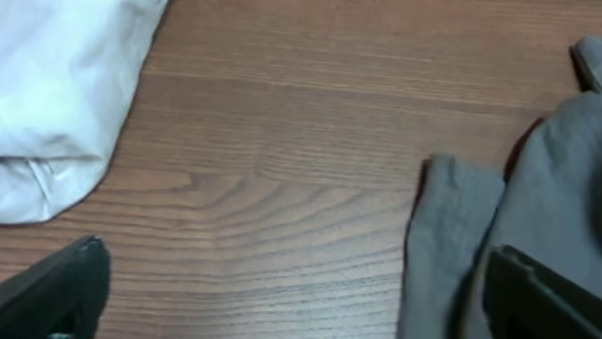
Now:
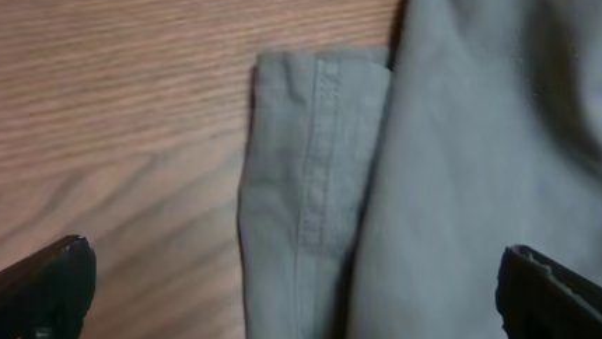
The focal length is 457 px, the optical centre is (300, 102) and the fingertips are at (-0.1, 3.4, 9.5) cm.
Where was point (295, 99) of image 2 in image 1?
[452, 184]
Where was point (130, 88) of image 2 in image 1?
[357, 151]
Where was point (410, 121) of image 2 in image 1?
[515, 213]
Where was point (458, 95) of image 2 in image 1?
[545, 208]
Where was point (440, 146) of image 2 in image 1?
[531, 232]
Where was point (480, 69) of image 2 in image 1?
[561, 195]
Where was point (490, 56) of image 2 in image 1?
[568, 189]
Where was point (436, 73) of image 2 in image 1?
[534, 190]
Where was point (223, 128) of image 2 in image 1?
[403, 187]
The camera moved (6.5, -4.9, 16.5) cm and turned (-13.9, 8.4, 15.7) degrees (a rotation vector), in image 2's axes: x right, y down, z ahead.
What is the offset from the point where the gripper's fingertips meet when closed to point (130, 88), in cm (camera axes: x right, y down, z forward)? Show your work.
Match in image 1: (357, 151)
Lens distortion: small
Without the rotation = (357, 151) rotated by (13.9, -8.4, -15.7) degrees = (286, 33)
Parallax in x = 286 - 130 = 156 px
Pixels from centre = 286 - 300 = -14 px
Depth = (focal length * move right - pixels from centre * move ahead) / parallax = (457 * 6.5 - (-14) * 16.5) / 156 = (2970.5 - (-231)) / 156 = 3201.5 / 156 = 20.5 cm
Right of the camera = (x - centre x) * depth / focal length = (130 - 300) * 20.5 / 457 = -7.6 cm
Down from the camera = (y - centre y) * depth / focal length = (88 - 102) * 20.5 / 457 = -0.6 cm
Offset = (right, down, depth) - fingertips = (-7.6, -0.6, 20.5) - (-0.1, 3.4, 9.5) = (-7.5, -4.0, 11.0) cm
Between the fingers? no
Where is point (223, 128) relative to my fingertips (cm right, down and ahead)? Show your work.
Match in image 1: (403, 187)
Lens distortion: small
Without the rotation = (403, 187) rotated by (13.9, -8.4, -15.7) degrees = (338, 55)
Parallax in x = 338 - 223 = 115 px
Pixels from centre = 338 - 300 = 38 px
Depth = (focal length * move right - pixels from centre * move ahead) / parallax = (457 * 6.5 - 38 * 16.5) / 115 = (2970.5 - 627) / 115 = 2343.5 / 115 = 20.4 cm
Right of the camera = (x - centre x) * depth / focal length = (223 - 300) * 20.4 / 457 = -3.4 cm
Down from the camera = (y - centre y) * depth / focal length = (128 - 102) * 20.4 / 457 = 1.2 cm
Offset = (right, down, depth) - fingertips = (-3.4, 1.2, 20.4) - (-0.1, 3.4, 9.5) = (-3.3, -2.2, 10.9) cm
Between the fingers? no
